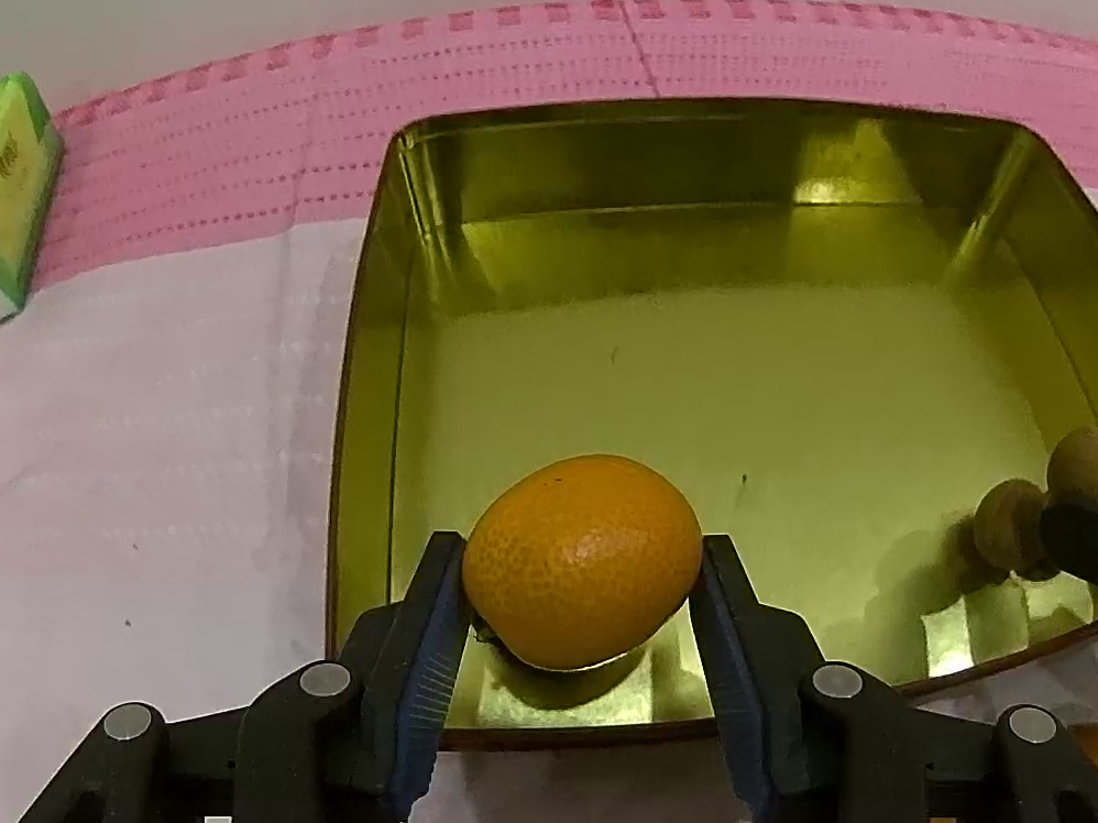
Which side of the gold tray at (840, 322) do I nudge, right or left, so it ends up closer to the middle of the image?
A: left
B: right
B
To drag the gold tray at (840, 322) away from the centre of the photo, which way should it be pulled, left or right?
A: left
B: right
B
